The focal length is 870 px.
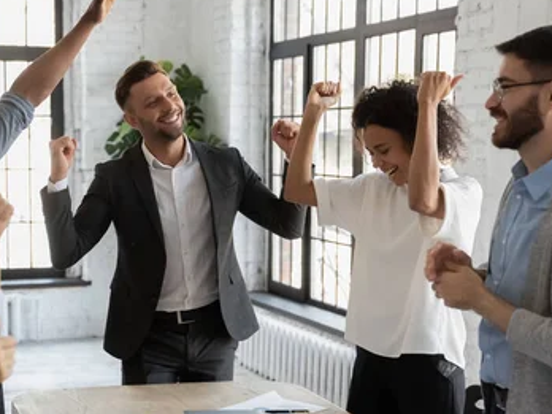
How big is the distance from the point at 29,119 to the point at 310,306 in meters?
3.66

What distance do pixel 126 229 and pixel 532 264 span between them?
4.72 ft

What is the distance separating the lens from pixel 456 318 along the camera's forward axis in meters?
2.52

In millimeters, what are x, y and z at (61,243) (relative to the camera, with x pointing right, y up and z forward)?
(-684, -116, 2736)

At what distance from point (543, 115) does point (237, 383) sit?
128cm

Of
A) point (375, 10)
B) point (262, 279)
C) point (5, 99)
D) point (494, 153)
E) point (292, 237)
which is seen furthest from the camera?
point (262, 279)

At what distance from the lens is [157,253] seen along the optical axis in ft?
9.32

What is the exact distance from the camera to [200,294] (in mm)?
2853

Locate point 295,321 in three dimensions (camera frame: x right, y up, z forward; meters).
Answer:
(0.13, -0.74, 5.68)

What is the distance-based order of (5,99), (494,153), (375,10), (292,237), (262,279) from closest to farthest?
(5,99)
(292,237)
(494,153)
(375,10)
(262,279)

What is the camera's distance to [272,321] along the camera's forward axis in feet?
19.1

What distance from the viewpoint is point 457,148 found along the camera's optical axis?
2.65m

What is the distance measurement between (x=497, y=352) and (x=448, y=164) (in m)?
0.80

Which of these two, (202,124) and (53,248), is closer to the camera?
(53,248)

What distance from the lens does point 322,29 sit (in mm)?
5857

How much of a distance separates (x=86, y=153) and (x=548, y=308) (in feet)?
18.4

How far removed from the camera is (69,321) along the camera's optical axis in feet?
23.3

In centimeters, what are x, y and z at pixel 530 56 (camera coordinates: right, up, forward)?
(56, 33, 197)

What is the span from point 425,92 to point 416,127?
0.20 meters

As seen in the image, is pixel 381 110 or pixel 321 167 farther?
pixel 321 167

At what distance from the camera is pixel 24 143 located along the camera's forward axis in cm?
707

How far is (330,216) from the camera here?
2.70 m

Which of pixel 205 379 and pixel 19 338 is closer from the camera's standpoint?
pixel 205 379
